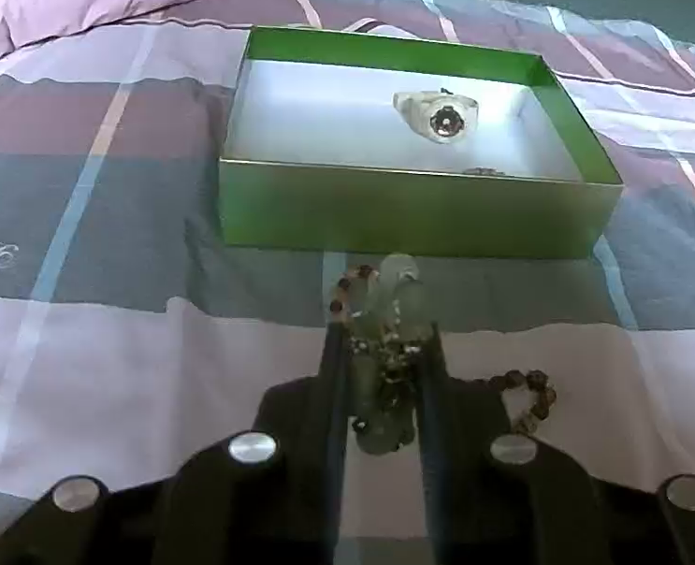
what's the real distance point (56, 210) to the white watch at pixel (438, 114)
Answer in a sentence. The actual distance between point (56, 210) and the white watch at pixel (438, 114) is close to 12.6 in.
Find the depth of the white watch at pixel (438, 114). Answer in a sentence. Measured from the camera, the white watch at pixel (438, 114) is 18.6 in away.
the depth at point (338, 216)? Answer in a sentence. Seen from the camera, point (338, 216) lies at a depth of 14.4 in.
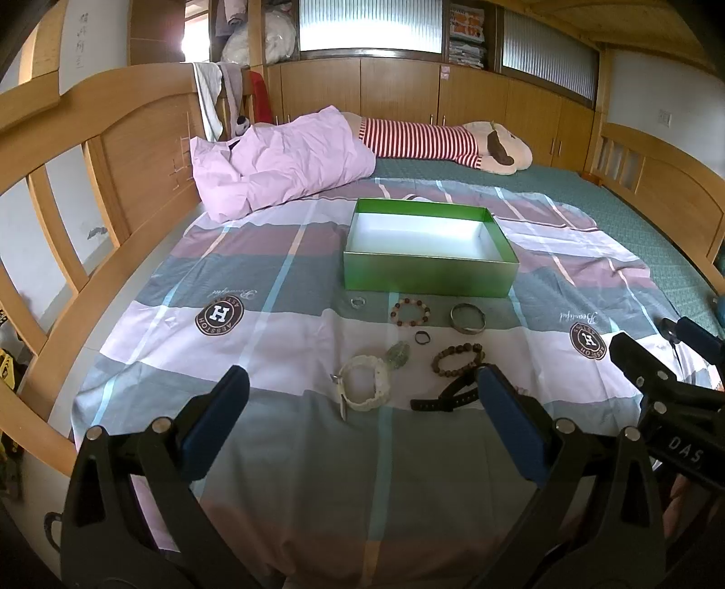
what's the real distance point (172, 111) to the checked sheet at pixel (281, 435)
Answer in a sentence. The actual distance between point (172, 111) and the checked sheet at pixel (281, 435) is close to 29.5 in.
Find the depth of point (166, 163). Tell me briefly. Measured from the camera, point (166, 163) is 19.9 in away.
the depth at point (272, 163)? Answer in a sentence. Seen from the camera, point (272, 163) lies at a depth of 26.4 in.
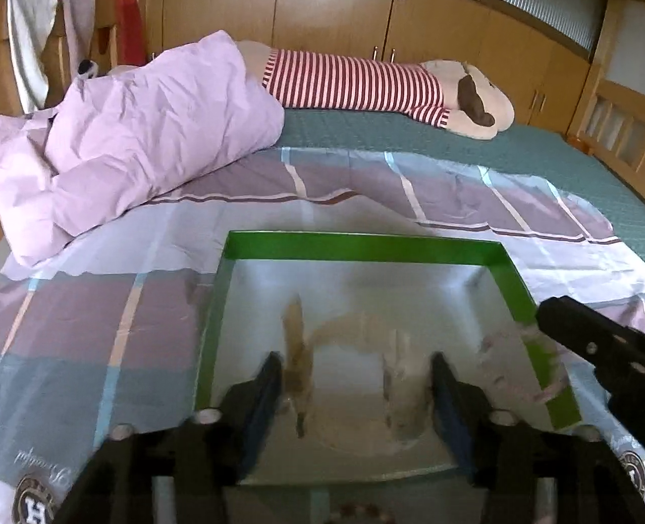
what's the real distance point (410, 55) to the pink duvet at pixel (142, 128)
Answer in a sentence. The actual distance between point (410, 55) and the pink duvet at pixel (142, 128) is close to 36.9 in.
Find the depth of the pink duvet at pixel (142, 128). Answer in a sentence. Measured from the camera, the pink duvet at pixel (142, 128) is 14.6 in away.
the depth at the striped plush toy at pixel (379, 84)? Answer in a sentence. Seen from the camera, the striped plush toy at pixel (379, 84) lies at a depth of 29.7 in.
